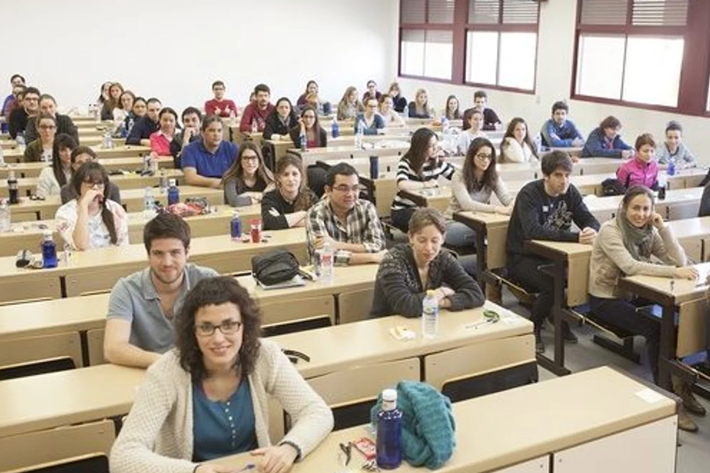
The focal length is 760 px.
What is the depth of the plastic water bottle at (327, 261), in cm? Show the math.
Edge pixels: (326, 240), (326, 282)
Real size ~ 21.4 cm
Size in pixels = 282 - 240 = 42 px
Depth = focal length * real size / size in pixels = 760 * 21.4 / 42 = 387.2 cm
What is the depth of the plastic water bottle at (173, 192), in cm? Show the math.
Edge pixels: (172, 178), (172, 205)
Real size ~ 20.2 cm
Size in pixels = 205 - 178 = 27 px
Depth = focal length * real size / size in pixels = 760 * 20.2 / 27 = 568.6 cm
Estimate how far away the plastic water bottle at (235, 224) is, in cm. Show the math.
Edge pixels: (235, 211), (235, 241)
Real size ~ 19.0 cm
Size in pixels = 241 - 211 = 30 px
Depth = focal length * real size / size in pixels = 760 * 19.0 / 30 = 481.3 cm
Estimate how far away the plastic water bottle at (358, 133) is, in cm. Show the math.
Edge pixels: (359, 120), (358, 149)
Real size ~ 34.7 cm
Size in pixels = sqrt((359 - 358)**2 + (149 - 120)**2) = 29 px
Depth = focal length * real size / size in pixels = 760 * 34.7 / 29 = 909.4 cm
